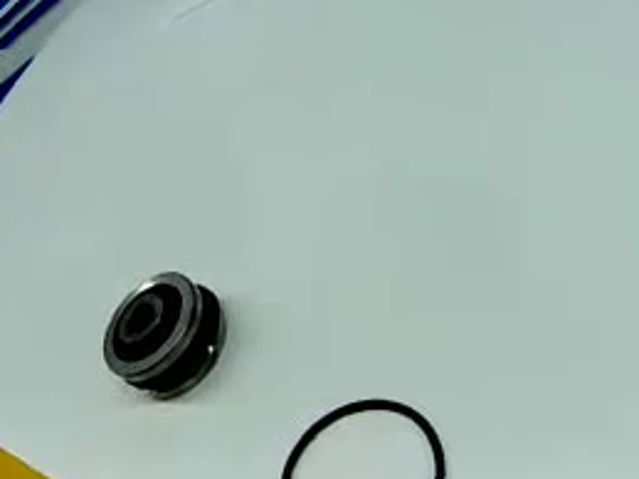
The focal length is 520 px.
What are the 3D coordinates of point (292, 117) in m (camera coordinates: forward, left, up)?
(0.242, 0.011, 0.057)

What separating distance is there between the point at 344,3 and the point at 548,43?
143 mm

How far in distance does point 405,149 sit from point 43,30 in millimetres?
2688

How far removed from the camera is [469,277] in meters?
0.144

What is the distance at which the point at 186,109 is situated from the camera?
1.006ft

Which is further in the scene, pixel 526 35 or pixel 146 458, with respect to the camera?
pixel 526 35

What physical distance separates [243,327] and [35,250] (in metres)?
0.201

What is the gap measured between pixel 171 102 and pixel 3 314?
0.575ft

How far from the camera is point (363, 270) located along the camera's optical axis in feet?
0.539

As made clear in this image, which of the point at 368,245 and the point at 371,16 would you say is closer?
the point at 368,245

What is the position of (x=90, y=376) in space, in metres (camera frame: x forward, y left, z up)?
(0.193, 0.092, -0.056)

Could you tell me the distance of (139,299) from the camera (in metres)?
0.173

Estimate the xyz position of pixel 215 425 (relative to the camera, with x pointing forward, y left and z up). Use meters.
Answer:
(0.151, 0.030, -0.057)

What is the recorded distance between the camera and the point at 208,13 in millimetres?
417

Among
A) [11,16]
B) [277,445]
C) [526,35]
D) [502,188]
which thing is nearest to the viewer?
[277,445]

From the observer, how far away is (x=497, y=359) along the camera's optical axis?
12.5 centimetres

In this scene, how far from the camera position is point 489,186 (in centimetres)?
16.1

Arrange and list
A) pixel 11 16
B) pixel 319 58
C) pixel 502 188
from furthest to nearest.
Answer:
1. pixel 11 16
2. pixel 319 58
3. pixel 502 188

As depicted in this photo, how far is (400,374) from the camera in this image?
0.136m

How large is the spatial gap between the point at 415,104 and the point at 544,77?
54mm

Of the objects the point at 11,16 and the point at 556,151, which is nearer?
the point at 556,151

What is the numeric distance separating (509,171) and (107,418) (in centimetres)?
16.5

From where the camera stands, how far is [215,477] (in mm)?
138
